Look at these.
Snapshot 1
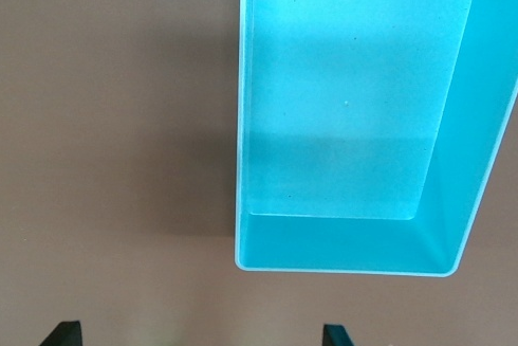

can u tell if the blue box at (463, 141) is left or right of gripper right
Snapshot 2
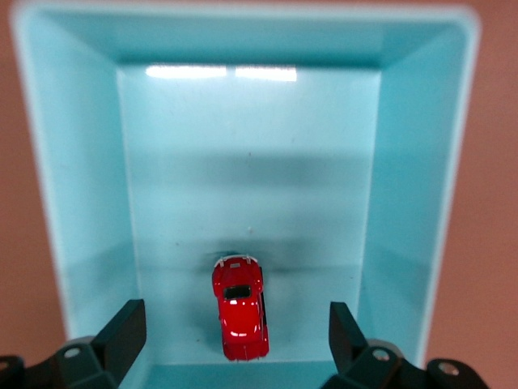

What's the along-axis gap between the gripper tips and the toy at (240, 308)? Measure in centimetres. 9.7
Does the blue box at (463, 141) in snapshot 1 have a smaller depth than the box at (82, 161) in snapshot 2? no
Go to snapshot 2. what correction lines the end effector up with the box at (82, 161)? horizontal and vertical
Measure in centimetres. 11.0 to the left / 7.7 up
